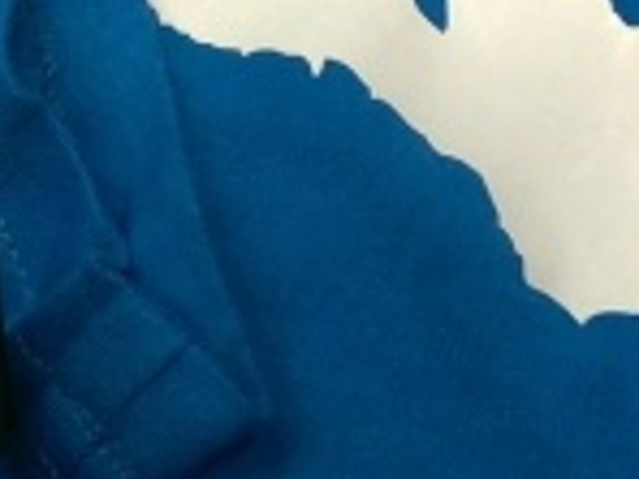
depth from camera for point (304, 230)
=> It's 10.5 cm away.
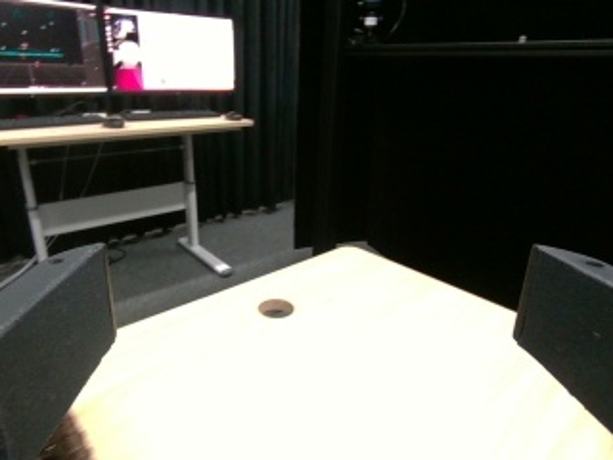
depth from camera for point (506, 282)
=> It's 140.8 cm away.
